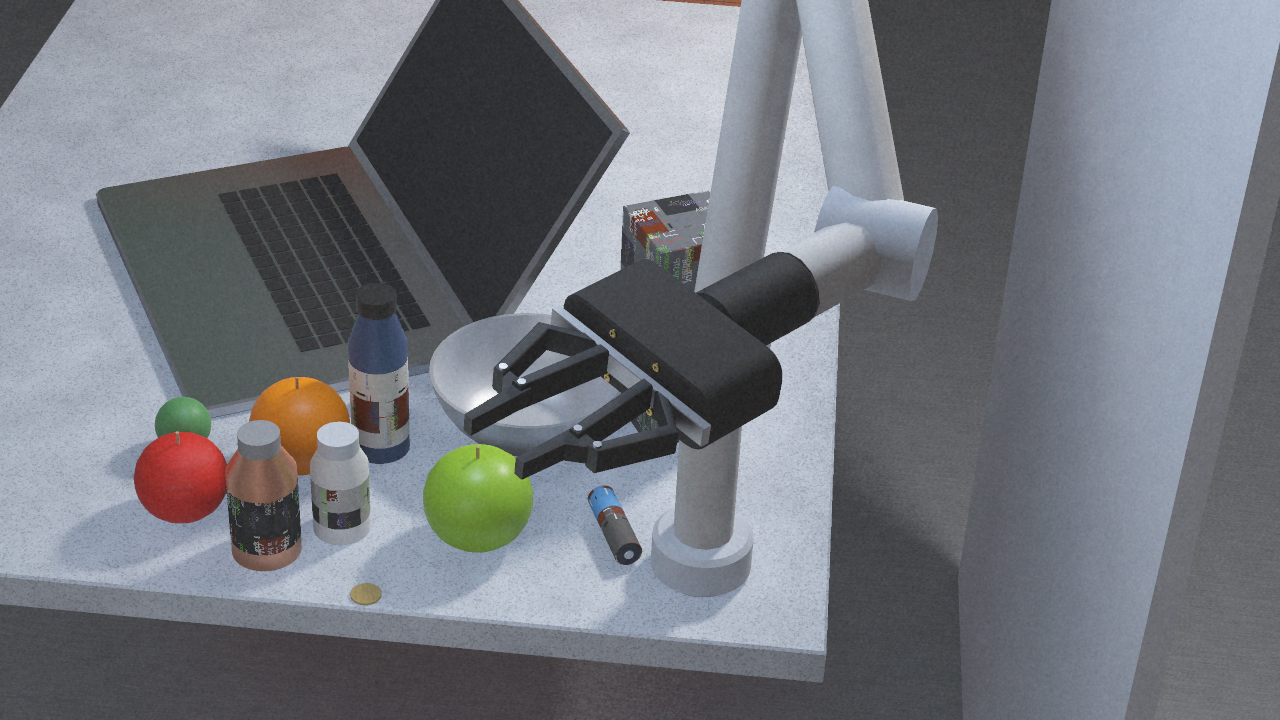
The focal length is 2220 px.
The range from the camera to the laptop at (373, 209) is 2.0m.
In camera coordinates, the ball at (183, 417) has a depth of 1.7m.
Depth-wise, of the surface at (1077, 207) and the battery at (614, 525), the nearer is the battery at (614, 525).
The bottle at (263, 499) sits 1.6m from the camera.
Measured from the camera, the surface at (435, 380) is 1.7m away.
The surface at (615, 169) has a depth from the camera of 2.1m.
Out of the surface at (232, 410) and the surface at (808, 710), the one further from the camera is the surface at (808, 710).
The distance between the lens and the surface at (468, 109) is 1.9m.
